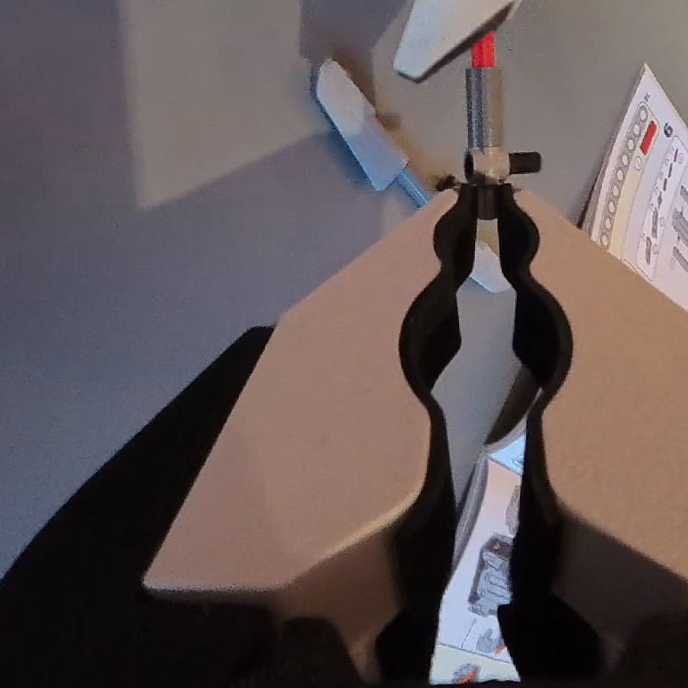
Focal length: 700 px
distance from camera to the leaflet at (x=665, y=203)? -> Roughly 29.9cm from the viewpoint.
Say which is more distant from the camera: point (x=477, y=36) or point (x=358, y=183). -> It's point (x=358, y=183).
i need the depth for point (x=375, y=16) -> Roughly 20.0cm.
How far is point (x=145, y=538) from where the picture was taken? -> 7.7cm or so.
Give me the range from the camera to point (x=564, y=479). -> Point (x=564, y=479) sits about 7.3cm away.
